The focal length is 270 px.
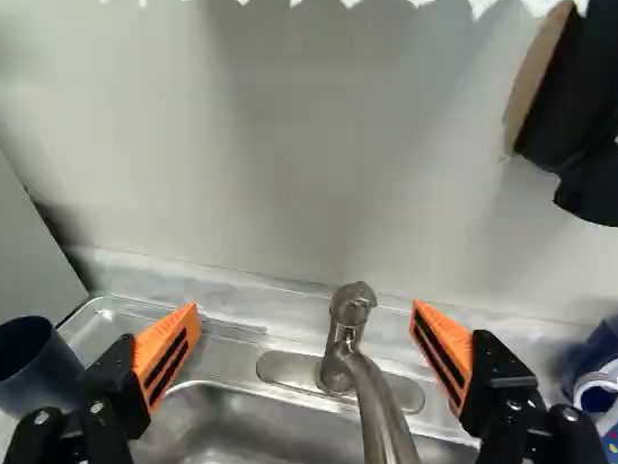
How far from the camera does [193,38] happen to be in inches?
11.78

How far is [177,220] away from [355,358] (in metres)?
0.35

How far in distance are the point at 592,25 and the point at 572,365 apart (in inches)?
15.86

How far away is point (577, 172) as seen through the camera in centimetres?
24.8

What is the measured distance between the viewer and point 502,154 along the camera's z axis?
0.998 feet

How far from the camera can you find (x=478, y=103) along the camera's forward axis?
28.3 cm

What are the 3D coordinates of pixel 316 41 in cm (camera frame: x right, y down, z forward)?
(0.7, -19.2, 28.1)

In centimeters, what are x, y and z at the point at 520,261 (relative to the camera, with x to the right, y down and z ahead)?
(28.7, 4.0, 37.0)

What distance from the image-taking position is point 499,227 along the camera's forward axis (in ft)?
1.15

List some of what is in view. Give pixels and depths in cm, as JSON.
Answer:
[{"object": "faucet", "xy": [352, 342], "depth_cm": 32.3}, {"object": "black dispenser", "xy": [586, 112], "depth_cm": 23.4}]

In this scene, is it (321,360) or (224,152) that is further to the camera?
(321,360)

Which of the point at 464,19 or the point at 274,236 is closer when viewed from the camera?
the point at 464,19

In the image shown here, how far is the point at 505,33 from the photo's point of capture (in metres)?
0.25

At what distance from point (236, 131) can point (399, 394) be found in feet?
1.44

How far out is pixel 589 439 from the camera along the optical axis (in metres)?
0.09

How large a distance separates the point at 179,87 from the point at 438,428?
1.845ft

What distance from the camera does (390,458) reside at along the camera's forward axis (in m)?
0.17

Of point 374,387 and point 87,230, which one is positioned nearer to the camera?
point 374,387
